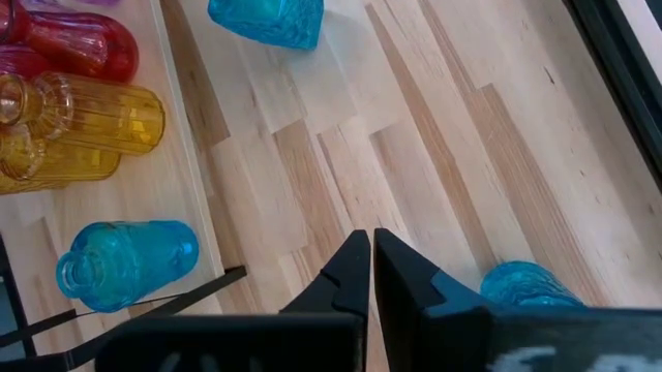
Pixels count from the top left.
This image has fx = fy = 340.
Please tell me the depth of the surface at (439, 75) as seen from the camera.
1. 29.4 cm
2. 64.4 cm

1

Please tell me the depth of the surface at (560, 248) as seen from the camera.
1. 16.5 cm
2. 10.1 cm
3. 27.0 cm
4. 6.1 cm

3

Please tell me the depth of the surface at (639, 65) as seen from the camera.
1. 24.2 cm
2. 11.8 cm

1

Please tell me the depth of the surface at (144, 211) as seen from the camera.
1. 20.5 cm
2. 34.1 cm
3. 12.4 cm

2

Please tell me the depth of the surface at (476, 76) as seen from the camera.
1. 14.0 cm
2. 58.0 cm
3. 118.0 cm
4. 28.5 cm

4

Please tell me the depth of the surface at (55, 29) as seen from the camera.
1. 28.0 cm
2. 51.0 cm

1

